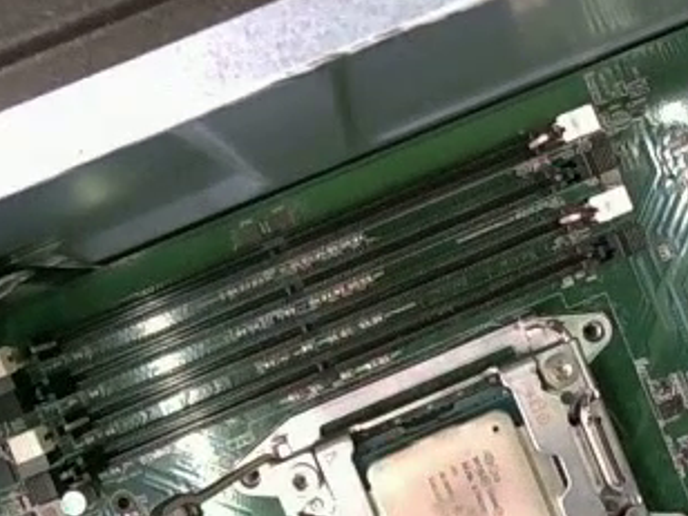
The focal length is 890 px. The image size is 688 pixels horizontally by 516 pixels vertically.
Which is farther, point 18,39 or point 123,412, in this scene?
point 123,412

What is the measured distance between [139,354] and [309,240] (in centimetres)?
5.1

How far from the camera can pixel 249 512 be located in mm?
224

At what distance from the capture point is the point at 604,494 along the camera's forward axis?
217 millimetres

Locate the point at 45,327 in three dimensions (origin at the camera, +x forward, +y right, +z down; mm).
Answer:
(225, -73, 17)

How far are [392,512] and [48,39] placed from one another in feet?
0.543

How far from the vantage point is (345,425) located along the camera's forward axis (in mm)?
220

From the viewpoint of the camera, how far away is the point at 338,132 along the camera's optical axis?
0.178 metres

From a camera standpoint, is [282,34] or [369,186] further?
[369,186]

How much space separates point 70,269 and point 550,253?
4.69 inches

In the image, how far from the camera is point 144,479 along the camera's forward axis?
226mm

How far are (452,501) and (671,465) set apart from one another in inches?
2.29

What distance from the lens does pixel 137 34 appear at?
0.075m

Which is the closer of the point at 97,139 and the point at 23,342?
the point at 97,139

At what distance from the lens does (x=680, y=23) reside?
0.710 feet

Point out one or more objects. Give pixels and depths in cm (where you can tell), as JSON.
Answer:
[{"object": "cpu cover", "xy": [599, 441], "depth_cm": 21.4}, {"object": "case wall", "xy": [378, 12], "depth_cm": 7.5}, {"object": "thin wire lever", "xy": [228, 474]}]

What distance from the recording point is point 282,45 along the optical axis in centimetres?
7.5

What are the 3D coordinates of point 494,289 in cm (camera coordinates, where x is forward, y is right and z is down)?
(21.9, 3.8, 0.8)
